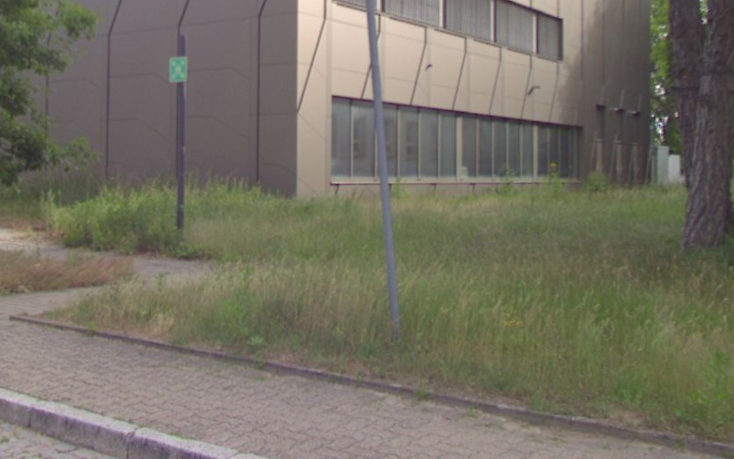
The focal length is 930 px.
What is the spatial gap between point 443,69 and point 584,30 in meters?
12.7

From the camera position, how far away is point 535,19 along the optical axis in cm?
3591

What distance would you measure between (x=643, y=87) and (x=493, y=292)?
40.7 metres

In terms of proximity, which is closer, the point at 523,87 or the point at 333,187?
the point at 333,187

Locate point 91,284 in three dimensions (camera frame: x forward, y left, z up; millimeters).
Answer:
(10912, 3301, -658)

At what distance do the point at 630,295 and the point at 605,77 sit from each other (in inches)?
1372

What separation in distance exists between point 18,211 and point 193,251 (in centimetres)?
956

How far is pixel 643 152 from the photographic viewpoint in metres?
47.0

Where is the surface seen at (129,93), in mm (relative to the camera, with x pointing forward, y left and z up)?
(25330, 6648, 3663)

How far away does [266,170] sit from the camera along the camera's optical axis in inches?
908

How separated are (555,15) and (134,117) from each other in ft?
60.1

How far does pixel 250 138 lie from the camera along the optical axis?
23270mm

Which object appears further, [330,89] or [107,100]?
[107,100]

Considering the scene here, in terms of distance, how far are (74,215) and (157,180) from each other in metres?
3.36

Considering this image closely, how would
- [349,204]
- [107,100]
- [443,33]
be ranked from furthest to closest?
[443,33], [107,100], [349,204]

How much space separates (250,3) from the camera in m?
23.0

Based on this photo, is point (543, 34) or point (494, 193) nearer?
point (494, 193)

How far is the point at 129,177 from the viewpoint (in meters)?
25.3

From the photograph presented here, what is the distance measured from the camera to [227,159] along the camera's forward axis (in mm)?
23592

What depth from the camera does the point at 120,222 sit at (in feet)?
53.2

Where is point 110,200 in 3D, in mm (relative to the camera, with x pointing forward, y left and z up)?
(19289, 5423, 575)

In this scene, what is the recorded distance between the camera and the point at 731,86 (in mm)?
12868

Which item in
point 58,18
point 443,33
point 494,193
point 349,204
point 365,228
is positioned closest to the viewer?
point 58,18
